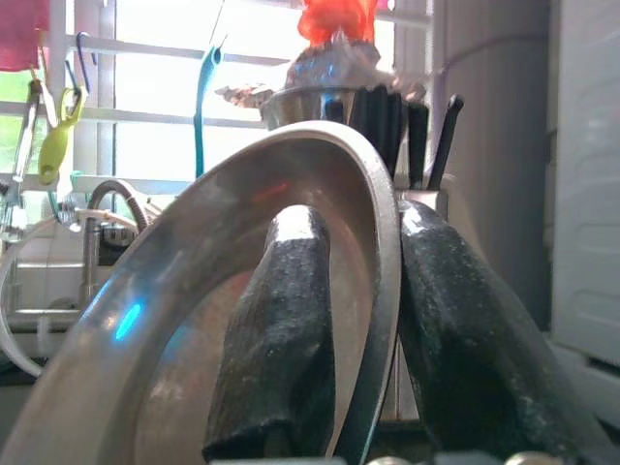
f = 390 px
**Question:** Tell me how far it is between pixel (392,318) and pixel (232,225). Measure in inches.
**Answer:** 5.9 in

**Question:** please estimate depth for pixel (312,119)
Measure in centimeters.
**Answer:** 45.5 cm

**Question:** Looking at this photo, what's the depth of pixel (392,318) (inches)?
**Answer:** 2.8 in

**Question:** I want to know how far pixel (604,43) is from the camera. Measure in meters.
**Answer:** 0.436 m

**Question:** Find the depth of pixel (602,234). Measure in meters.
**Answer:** 0.444 m

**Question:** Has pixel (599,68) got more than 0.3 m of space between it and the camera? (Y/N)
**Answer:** Y

